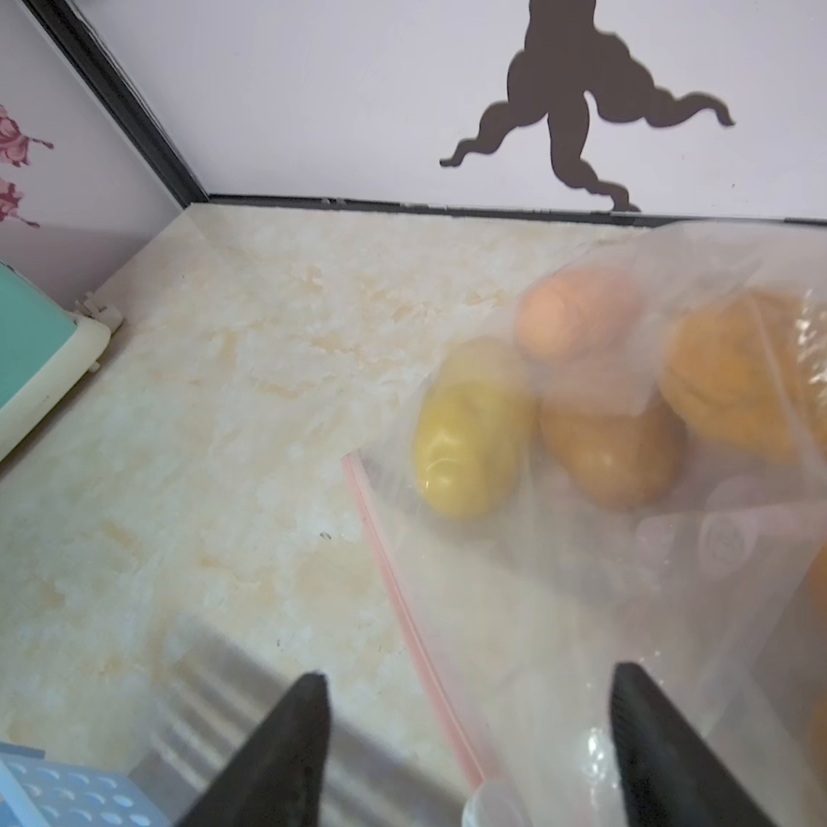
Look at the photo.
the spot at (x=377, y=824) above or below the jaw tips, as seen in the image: below
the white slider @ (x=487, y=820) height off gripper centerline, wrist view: down by 12.8 cm
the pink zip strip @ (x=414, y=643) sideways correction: left by 2.9 cm
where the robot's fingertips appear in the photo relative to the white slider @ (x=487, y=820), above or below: above
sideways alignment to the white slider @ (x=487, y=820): right by 0.6 cm
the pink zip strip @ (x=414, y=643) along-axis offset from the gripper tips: 11.0 cm
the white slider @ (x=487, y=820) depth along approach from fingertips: 4.3 cm
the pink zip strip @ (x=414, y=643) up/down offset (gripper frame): down by 11.5 cm
